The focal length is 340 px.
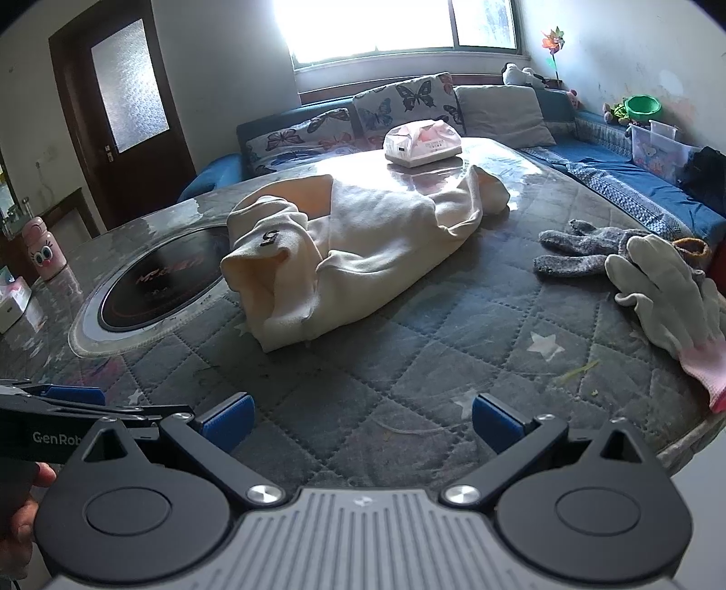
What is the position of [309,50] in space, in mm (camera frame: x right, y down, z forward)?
(-428, -2123, 2068)

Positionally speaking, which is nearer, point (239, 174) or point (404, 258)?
point (404, 258)

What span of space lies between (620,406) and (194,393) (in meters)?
0.286

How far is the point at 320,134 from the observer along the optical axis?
5.538 ft

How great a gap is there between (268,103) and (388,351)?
2087 millimetres

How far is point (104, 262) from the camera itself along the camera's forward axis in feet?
1.621

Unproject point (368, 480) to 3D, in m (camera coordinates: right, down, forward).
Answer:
(0.003, 0.085, 0.158)

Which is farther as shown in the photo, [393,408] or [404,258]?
[404,258]

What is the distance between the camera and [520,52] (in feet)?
7.069

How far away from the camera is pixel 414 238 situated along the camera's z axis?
27.9cm

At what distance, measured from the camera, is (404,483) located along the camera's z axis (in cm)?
15.3

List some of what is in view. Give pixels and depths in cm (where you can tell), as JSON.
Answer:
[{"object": "bright window", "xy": [389, 27]}, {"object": "cream garment", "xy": [363, 245], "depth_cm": 28.8}, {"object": "quilted fabric table cover", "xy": [408, 363], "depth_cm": 21.3}, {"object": "blue sofa", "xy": [633, 170], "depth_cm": 126.1}, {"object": "dark wooden door", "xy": [118, 105], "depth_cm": 163.9}, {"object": "grey glove", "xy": [585, 253], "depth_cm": 26.2}]

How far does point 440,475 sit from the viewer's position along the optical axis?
0.501 feet

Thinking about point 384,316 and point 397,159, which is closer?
point 384,316

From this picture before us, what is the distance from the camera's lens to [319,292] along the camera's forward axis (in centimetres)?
23.6

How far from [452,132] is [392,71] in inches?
89.66

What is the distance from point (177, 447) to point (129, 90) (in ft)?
9.259

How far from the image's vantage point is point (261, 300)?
0.261m
